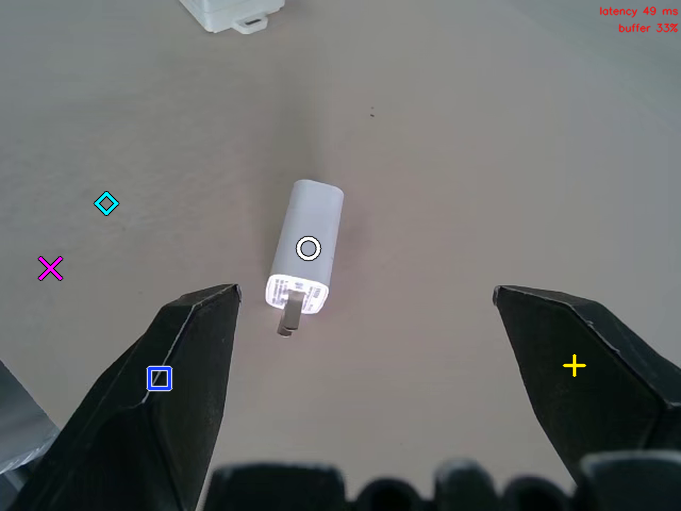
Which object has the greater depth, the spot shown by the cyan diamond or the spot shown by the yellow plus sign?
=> spot shown by the cyan diamond
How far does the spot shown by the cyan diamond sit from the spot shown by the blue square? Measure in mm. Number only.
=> 168
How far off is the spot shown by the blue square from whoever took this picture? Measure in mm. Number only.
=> 61
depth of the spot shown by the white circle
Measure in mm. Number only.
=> 175
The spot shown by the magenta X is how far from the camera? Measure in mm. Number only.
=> 181
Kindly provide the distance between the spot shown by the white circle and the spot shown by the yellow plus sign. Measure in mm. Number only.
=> 117
